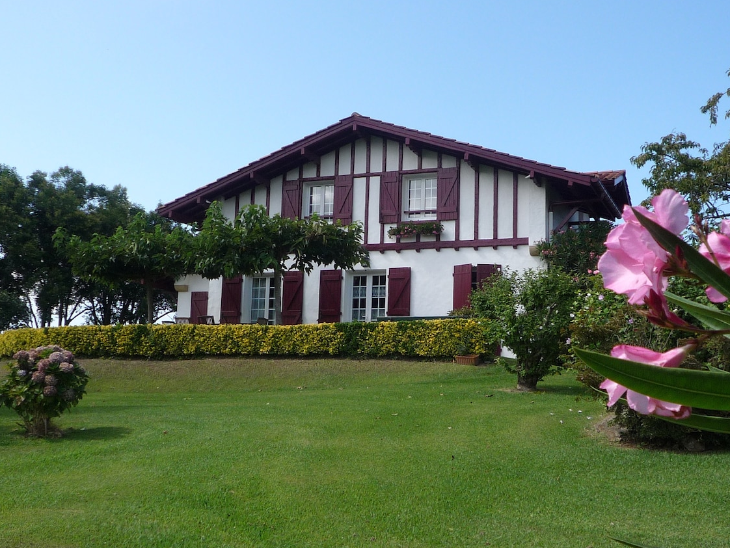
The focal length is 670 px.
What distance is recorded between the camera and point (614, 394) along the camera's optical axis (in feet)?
2.83

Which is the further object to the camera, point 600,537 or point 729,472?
point 729,472

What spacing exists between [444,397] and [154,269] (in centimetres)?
1009

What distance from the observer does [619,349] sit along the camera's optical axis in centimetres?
86

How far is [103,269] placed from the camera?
56.8 ft

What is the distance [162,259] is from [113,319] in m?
18.2

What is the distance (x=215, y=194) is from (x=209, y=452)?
44.7ft

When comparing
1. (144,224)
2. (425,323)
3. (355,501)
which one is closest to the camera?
(355,501)

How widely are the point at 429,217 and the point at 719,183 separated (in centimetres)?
711

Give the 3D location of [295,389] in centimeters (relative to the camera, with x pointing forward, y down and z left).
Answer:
(1287, 223, 135)

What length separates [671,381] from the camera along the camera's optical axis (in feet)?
2.72

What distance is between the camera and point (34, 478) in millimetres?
5557

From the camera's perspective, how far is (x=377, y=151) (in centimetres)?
1787

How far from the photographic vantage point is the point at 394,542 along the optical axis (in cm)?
410

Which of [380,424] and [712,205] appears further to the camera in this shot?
[712,205]

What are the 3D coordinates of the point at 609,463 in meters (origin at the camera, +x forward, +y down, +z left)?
(5.79, 1.64, -2.13)

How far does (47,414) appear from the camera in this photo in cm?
739

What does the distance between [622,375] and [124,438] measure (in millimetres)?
7164

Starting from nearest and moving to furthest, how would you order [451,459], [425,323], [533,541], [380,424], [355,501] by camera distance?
[533,541] → [355,501] → [451,459] → [380,424] → [425,323]

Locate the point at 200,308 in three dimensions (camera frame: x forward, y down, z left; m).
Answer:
(19.00, 0.97, 4.67)

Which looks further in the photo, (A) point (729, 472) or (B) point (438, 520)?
(A) point (729, 472)

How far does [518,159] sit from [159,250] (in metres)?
9.31

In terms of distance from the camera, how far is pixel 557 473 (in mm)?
5512
